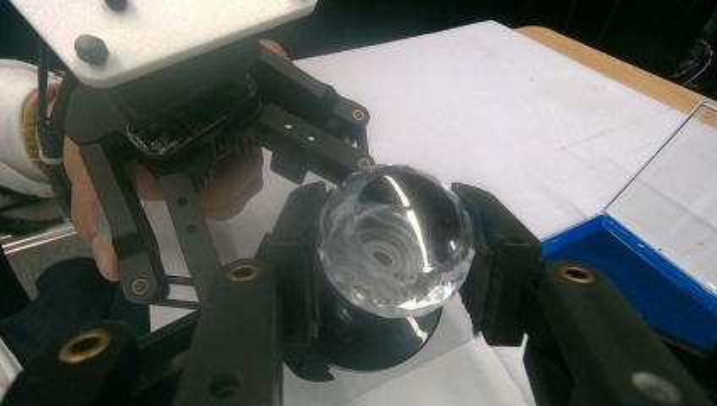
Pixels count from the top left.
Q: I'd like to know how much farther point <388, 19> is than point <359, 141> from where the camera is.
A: ~0.992 m
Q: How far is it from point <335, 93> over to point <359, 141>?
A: ~0.022 m
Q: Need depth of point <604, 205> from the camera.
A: ~0.275 m
